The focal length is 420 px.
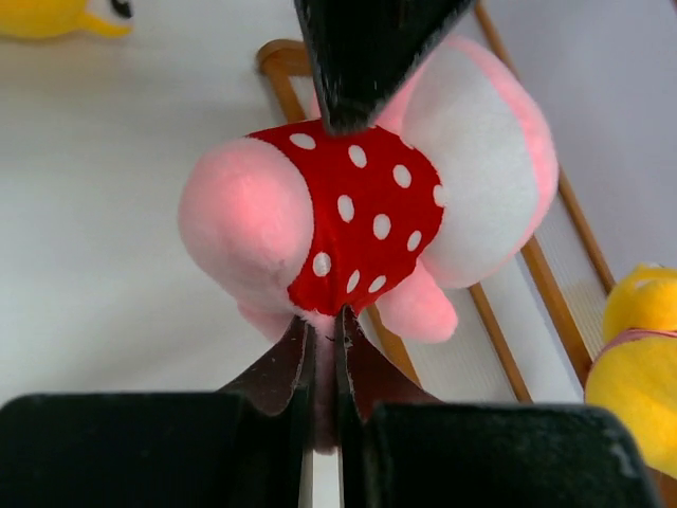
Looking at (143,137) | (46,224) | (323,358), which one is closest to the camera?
(323,358)

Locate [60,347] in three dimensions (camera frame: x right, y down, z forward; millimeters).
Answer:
(-161, 52, 237)

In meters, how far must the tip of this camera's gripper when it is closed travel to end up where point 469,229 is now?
0.064

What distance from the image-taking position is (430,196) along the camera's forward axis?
152 millimetres

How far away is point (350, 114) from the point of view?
122 mm

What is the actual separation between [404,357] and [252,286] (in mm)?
287

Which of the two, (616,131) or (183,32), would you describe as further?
(616,131)

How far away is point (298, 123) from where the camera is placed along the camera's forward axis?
5.37 inches

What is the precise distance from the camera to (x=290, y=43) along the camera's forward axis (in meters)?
0.399

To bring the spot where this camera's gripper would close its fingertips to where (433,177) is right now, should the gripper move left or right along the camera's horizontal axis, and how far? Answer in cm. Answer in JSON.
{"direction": "right", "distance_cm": 3.9}

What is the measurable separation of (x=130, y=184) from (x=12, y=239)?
8.1cm

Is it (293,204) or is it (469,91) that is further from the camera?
(469,91)

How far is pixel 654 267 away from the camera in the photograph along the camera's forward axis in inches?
12.44

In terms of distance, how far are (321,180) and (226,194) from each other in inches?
1.12

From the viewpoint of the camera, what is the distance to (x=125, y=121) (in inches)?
12.12

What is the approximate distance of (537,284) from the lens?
31.0cm

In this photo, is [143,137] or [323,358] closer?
[323,358]

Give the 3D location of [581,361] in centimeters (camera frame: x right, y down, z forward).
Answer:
(17.8, 7.6, 30.1)

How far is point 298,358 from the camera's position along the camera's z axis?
95 millimetres

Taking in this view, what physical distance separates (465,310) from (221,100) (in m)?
0.351

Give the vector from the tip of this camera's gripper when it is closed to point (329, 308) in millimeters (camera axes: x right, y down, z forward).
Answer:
(1, -5, -21)

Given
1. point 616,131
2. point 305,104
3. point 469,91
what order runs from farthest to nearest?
point 616,131 → point 305,104 → point 469,91

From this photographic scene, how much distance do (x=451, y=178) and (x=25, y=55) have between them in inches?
11.89

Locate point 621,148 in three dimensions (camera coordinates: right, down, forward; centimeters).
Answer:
(36.6, -14.1, 52.9)

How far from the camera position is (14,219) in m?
0.244

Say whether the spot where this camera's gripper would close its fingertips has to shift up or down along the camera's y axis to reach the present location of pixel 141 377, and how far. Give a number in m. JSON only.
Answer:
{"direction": "down", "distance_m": 0.055}

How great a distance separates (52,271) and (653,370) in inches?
14.42
